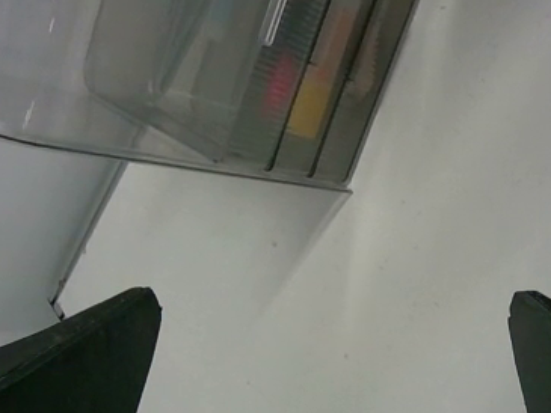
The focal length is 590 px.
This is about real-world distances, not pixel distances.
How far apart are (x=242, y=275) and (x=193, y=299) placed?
0.246 ft

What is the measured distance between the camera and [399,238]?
48.9 cm

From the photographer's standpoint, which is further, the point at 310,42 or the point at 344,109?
the point at 344,109

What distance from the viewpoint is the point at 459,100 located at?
18.18 inches

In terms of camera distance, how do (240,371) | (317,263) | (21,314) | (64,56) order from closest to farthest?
(64,56) → (317,263) → (240,371) → (21,314)

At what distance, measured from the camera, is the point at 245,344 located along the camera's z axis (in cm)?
59.4

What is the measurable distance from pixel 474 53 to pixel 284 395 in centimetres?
35.2

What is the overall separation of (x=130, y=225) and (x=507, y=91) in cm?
46.8

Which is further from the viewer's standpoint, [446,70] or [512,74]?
[446,70]

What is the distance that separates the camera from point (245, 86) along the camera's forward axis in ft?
1.31

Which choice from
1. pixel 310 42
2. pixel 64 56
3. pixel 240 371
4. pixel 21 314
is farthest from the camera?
pixel 21 314

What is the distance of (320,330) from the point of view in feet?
1.75

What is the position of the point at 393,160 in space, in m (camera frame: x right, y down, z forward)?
(0.101, -0.039, 0.498)

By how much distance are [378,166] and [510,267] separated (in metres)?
0.15

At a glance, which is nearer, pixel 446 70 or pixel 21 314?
pixel 446 70

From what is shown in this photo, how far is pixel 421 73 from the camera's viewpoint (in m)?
0.49

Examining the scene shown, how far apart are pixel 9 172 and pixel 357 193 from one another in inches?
17.13

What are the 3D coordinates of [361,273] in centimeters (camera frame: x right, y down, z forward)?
(7.6, 5.9, 51.0)

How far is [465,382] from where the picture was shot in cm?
43.9

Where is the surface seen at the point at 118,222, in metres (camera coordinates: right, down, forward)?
(-0.187, 0.020, 0.745)

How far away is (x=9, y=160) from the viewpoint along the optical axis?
0.72 metres

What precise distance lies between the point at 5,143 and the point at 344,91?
0.43m

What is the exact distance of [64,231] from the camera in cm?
83.4
